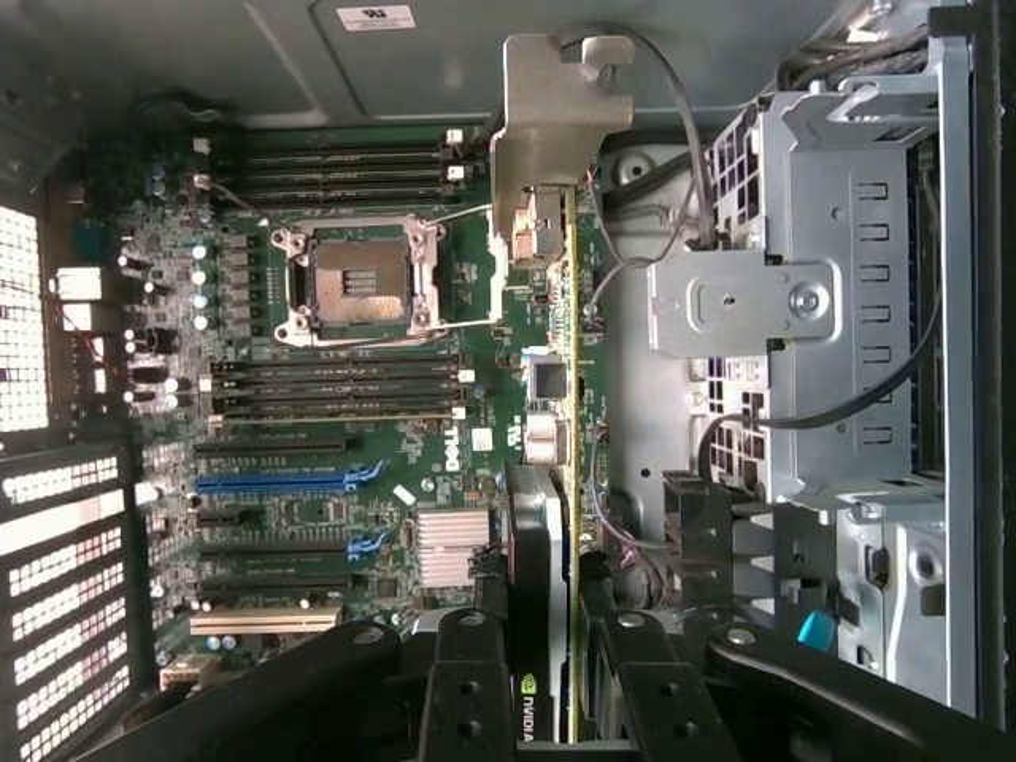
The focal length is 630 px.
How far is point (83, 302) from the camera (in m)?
0.343
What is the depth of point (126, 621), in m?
0.360
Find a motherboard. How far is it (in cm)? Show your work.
Position in the image: (346, 361)
Opposite edges: (129, 415), (599, 346)
Apparent size = sqrt((599 - 129)^2 + (415 - 346)^2) = 475 px
Real size ≈ 28.3 cm
Distance from the camera = focal length * real size / apparent size = 630 * 28.3 / 475 = 37.5 cm
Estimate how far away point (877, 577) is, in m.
0.284
